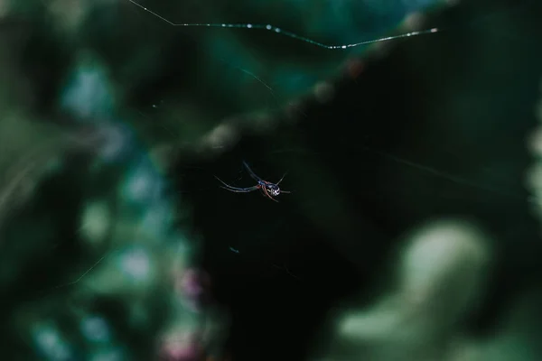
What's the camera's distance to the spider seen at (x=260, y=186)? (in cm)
Roughly 19.0 centimeters
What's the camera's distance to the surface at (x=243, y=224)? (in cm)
Roughly 19.8 centimeters
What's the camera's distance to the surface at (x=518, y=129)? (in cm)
Roughly 17.4 centimeters
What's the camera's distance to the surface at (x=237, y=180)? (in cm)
Roughly 19.2 centimeters
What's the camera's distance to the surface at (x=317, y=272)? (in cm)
Roughly 19.2 centimeters
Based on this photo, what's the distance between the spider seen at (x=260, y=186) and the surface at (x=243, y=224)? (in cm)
Roughly 1.3 centimeters
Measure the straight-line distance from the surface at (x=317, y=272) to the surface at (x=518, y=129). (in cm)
Roughly 6.0 centimeters
